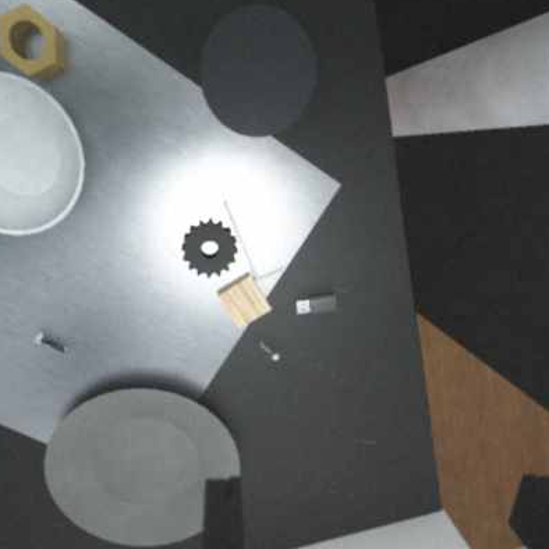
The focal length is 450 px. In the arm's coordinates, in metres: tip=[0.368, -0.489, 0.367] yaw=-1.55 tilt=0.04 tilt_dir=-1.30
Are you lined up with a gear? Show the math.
Gear: pixel (209, 259)
Where the gripper would land: (242, 231)
Offset right in the image ≈ -0.028 m
Offset up in the image ≈ -0.020 m
Image right, in the arm's axes = (cos(yaw), sin(yaw)) = (cos(-1.55), sin(-1.55)) = (0.021, -1.000)
Image up, in the arm's axes = (-sin(yaw), cos(yaw)) = (1.000, 0.021)
Move = offset right × image right + offset up × image up = -0.028 × (0.021, -1.000) + (-0.020) × (1.000, 0.021) = (-0.021, 0.028) m
Goal = tip + move = (0.368, -0.489) + (-0.021, 0.028) = (0.347, -0.461) m
Distance to move = √((-0.021)² + 0.028²) = 0.035 m
Lined up (within 0.02 m)? 0.035 ≥ 0.02, so no
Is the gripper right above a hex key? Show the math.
Hex key: pixel (244, 248)
Where the gripper would land: (242, 231)
Offset right in the image ≈ 0.002 m
Offset up in the image ≈ -0.014 m
Image right, in the arm's axes = (cos(yaw), sin(yaw)) = (cos(-1.55), sin(-1.55)) = (0.021, -1.000)
Image up, in the arm's axes = (-sin(yaw), cos(yaw)) = (1.000, 0.021)
Move = offset right × image right + offset up × image up = 0.002 × (0.021, -1.000) + (-0.014) × (1.000, 0.021) = (-0.014, -0.002) m
Goal = tip + move = (0.368, -0.489) + (-0.014, -0.002) = (0.354, -0.491) m
Distance to move = √((-0.014)² + (-0.002)²) = 0.014 m
Lined up (within 0.02 m)? 0.014 < 0.02, so yes
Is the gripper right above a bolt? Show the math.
Bolt: pixel (269, 350)
Where the gripper would land: (242, 231)
Offset right in the image ≈ 0.028 m
Offset up in the image ≈ -0.112 m
Image right, in the arm's axes = (cos(yaw), sin(yaw)) = (cos(-1.55), sin(-1.55)) = (0.021, -1.000)
Image up, in the arm's axes = (-sin(yaw), cos(yaw)) = (1.000, 0.021)
Move = offset right × image right + offset up × image up = 0.028 × (0.021, -1.000) + (-0.112) × (1.000, 0.021) = (-0.111, -0.030) m
Goal = tip + move = (0.368, -0.489) + (-0.111, -0.030) = (0.257, -0.519) m
Distance to move = √((-0.111)² + (-0.030)²) = 0.115 m
Lined up (within 0.02 m)? 0.115 ≥ 0.02, so no
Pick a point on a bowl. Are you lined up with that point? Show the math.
Bowl: pixel (4, 152)
Where the gripper would land: (242, 231)
Offset right in the image ≈ -0.189 m
Offset up in the image ≈ 0.062 m
Image right, in the arm's axes = (cos(yaw), sin(yaw)) = (cos(-1.55), sin(-1.55)) = (0.021, -1.000)
Image up, in the arm's axes = (-sin(yaw), cos(yaw)) = (1.000, 0.021)
Move = offset right × image right + offset up × image up = -0.189 × (0.021, -1.000) + 0.062 × (1.000, 0.021) = (0.058, 0.190) m
Goal = tip + move = (0.368, -0.489) + (0.058, 0.190) = (0.426, -0.299) m
Distance to move = √(0.058² + 0.190²) = 0.199 m
Lined up (within 0.02 m)? 0.199 ≥ 0.02, so no
